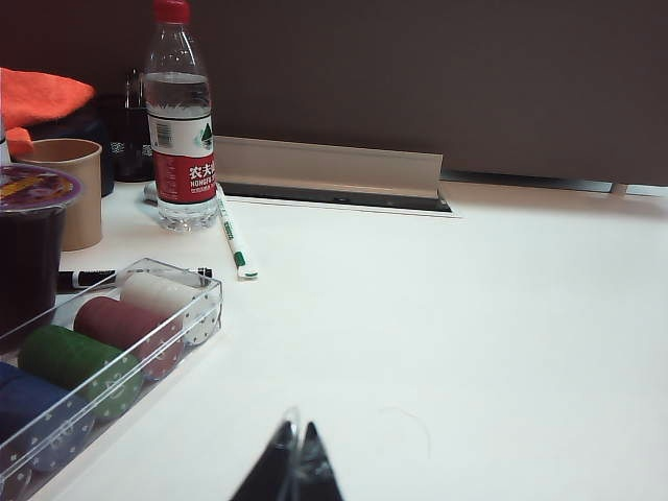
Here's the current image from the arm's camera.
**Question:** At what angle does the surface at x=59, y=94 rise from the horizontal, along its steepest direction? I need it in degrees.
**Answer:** 30 degrees

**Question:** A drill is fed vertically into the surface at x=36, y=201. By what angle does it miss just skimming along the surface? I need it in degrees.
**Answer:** 83 degrees

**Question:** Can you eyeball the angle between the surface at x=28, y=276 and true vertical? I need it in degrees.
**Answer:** 8 degrees

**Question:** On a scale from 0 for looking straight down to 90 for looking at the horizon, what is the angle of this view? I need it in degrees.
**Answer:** 63 degrees

